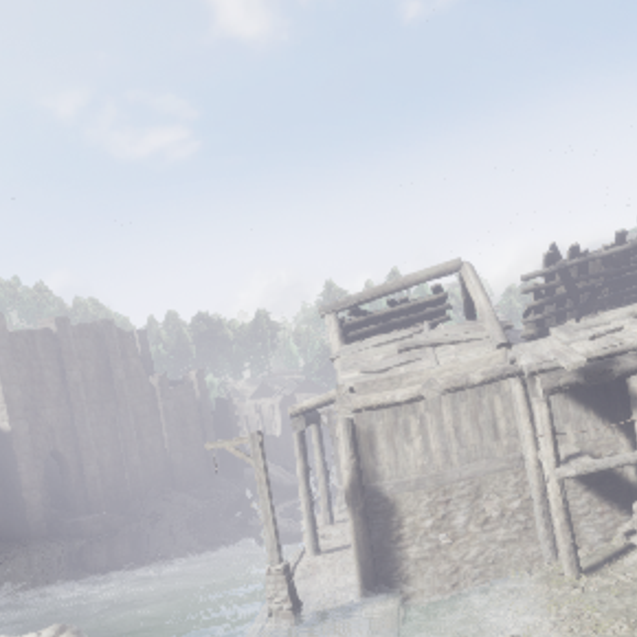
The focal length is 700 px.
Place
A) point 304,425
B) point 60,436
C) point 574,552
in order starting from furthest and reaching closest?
point 60,436, point 304,425, point 574,552

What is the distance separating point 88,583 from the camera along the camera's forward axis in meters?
30.1

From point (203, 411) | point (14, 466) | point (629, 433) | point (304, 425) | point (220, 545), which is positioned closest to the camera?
point (629, 433)

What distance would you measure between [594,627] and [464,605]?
4.95 metres

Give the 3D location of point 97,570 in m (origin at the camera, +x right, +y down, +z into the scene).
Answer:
(-10.70, 12.29, 32.65)

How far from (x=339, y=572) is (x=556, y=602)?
8.49m

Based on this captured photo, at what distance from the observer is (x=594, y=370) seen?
16.7 meters

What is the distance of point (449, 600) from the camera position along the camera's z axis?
17.9 m

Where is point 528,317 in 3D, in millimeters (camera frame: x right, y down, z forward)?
(7730, 151, 26070)

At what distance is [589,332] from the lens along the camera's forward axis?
18488mm

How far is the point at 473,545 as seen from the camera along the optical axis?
18.8 m

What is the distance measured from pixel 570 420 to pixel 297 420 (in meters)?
9.64

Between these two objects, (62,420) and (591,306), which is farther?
(62,420)

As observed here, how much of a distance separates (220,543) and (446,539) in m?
20.7

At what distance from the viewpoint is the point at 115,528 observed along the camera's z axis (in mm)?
41369

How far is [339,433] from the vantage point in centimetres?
1950

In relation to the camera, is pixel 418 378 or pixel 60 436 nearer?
pixel 418 378

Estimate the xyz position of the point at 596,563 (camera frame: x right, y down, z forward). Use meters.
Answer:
(7.10, 6.30, 17.00)

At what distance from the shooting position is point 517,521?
735 inches

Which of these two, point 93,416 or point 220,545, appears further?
point 93,416

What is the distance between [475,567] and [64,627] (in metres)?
11.5

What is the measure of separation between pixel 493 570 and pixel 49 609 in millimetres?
17754

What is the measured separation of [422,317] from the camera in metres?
25.7
